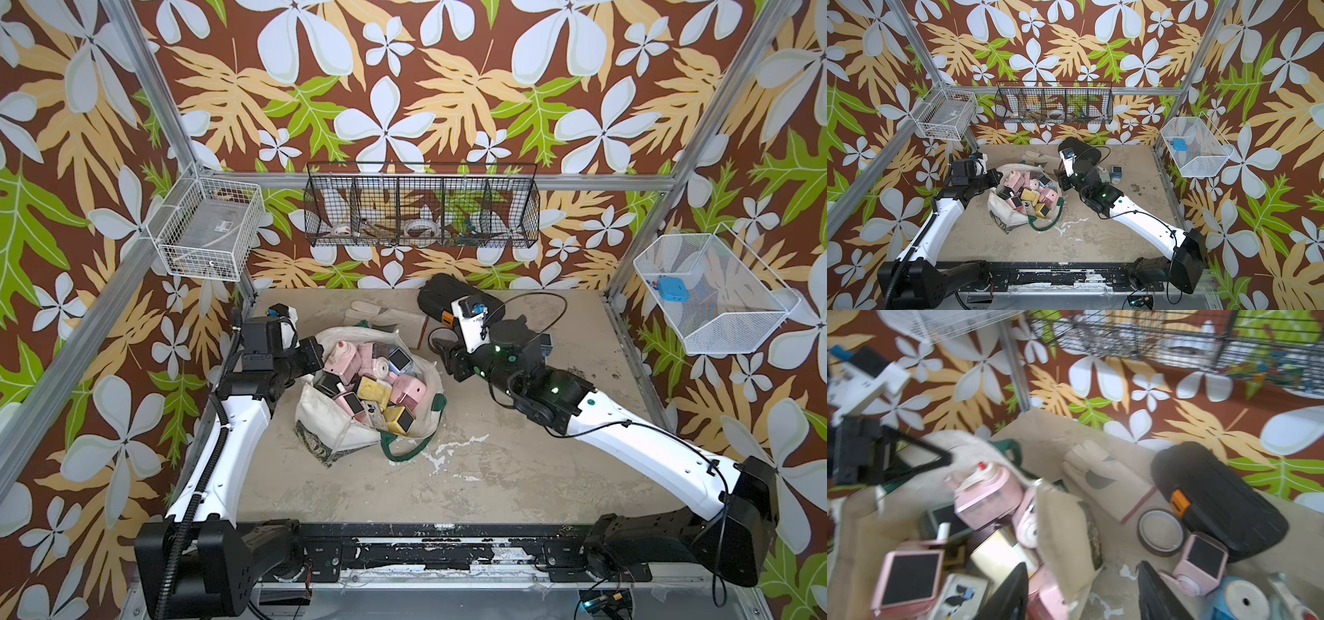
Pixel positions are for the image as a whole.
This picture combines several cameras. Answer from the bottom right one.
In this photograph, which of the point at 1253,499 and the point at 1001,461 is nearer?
the point at 1001,461

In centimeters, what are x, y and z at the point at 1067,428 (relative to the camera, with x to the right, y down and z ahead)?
(-2.5, -11.7, 67.0)

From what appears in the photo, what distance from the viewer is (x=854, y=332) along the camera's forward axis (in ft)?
1.308

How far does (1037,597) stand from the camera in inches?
10.82

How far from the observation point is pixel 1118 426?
2.005 feet

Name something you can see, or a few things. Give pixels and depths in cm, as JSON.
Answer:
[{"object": "brown tape roll", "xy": [1161, 531], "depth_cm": 40.3}, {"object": "black hard case", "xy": [1220, 498], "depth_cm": 36.5}, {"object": "pink sharpener", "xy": [1199, 561], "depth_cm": 29.0}]

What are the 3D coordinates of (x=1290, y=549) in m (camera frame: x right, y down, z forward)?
(0.408, 0.149, 0.357)

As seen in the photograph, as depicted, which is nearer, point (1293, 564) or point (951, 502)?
point (951, 502)

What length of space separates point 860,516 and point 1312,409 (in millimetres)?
695

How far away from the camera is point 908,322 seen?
1.221 ft

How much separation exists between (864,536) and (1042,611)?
9.33 inches

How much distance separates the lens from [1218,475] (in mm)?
399

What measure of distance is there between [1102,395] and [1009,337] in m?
0.363

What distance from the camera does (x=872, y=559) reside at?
25.0 cm

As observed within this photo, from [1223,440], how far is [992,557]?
0.530m

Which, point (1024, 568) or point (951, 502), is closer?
point (1024, 568)

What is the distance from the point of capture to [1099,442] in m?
0.607

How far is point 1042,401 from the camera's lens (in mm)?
768
